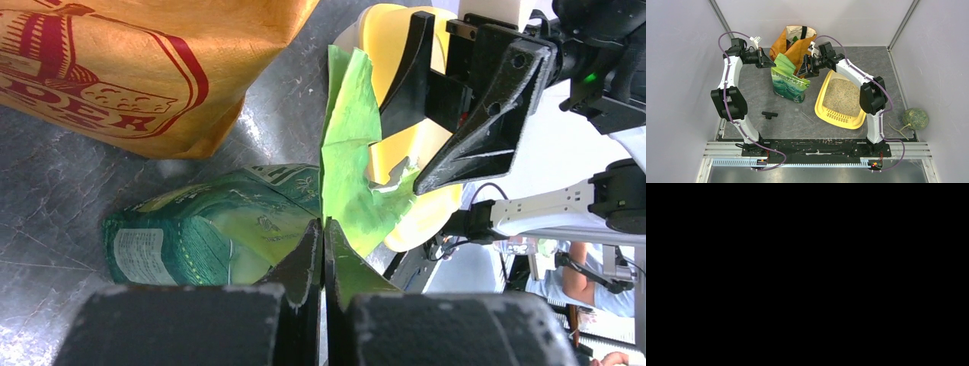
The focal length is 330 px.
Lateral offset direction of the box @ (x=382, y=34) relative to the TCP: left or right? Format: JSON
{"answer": "right"}

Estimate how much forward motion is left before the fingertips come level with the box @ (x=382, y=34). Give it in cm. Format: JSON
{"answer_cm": 33.1}

